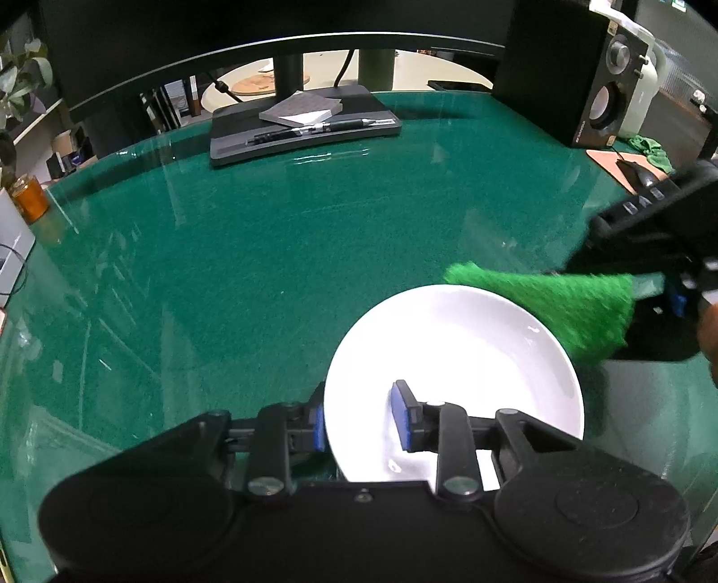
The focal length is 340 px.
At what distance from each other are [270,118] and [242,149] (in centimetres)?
6.8

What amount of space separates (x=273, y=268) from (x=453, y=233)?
5.55 inches

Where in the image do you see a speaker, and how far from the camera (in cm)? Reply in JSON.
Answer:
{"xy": [584, 90], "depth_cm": 31.2}

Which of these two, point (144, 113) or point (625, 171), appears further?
point (144, 113)

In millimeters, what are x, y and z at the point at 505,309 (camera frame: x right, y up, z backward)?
(68, 0, -151)

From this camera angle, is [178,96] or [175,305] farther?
[178,96]

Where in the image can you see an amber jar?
(29, 202)

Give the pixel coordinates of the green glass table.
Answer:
(269, 251)

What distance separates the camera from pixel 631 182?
1.121ft

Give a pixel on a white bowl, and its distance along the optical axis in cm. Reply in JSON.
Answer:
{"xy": [453, 359], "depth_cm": 16.0}

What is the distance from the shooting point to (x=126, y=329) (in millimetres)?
194

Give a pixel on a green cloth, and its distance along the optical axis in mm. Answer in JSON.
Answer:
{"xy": [561, 305], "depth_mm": 140}

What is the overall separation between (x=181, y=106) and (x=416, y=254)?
9.297 ft

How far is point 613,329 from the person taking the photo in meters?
0.129

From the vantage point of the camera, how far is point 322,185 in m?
0.286

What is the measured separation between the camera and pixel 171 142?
0.355 metres

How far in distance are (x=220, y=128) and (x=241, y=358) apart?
0.309m

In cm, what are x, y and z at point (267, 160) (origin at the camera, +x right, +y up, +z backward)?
(-10.2, 15.5, -31.2)

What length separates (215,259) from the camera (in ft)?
0.761

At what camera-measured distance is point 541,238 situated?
0.853 ft

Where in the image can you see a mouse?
(637, 173)

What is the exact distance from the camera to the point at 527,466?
6.3cm

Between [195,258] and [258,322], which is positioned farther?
[195,258]
